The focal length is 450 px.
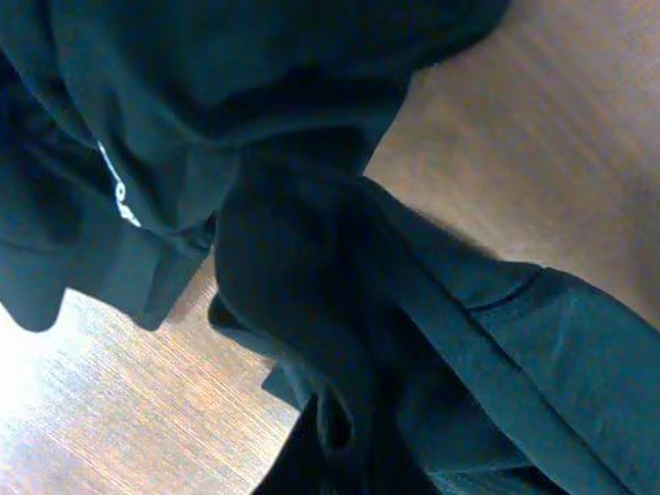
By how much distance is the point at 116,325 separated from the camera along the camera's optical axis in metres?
0.28

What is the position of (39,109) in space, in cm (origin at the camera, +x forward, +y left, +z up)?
(20.3, 12.9, 6.1)

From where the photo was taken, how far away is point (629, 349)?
6.92 inches

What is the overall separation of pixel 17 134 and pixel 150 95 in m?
0.09

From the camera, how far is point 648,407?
180mm

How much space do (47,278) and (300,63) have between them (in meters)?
0.17

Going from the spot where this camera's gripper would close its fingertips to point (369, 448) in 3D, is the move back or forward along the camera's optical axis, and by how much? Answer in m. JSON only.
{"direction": "back", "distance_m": 0.030}

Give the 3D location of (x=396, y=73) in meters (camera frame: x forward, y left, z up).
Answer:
(0.209, -0.032, 0.082)

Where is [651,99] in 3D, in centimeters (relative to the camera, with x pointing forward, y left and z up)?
(21.1, -15.9, 7.3)

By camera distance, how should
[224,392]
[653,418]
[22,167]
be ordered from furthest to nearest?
[224,392]
[22,167]
[653,418]

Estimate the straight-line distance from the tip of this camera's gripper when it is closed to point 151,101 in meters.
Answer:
0.13

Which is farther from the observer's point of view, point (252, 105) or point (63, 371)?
point (63, 371)

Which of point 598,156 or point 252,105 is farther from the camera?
point 598,156

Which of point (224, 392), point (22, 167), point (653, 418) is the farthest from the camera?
point (224, 392)

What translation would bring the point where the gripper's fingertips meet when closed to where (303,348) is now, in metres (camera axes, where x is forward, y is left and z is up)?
(0.004, 0.010, 0.011)

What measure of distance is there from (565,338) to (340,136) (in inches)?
5.12

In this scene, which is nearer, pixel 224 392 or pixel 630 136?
pixel 630 136

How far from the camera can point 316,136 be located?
0.669 feet

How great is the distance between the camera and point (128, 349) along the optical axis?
28.5 cm

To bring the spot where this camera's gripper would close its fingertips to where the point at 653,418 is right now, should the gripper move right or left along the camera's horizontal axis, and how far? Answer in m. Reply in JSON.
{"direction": "right", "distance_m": 0.134}

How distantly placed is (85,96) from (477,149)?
17.7 cm

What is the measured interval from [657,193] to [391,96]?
14.7cm

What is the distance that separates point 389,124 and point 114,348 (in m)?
0.22

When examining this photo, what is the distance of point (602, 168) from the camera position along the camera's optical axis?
22.2 cm

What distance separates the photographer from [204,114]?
6.79 inches

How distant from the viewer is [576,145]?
22.1cm

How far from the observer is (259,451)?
291 mm
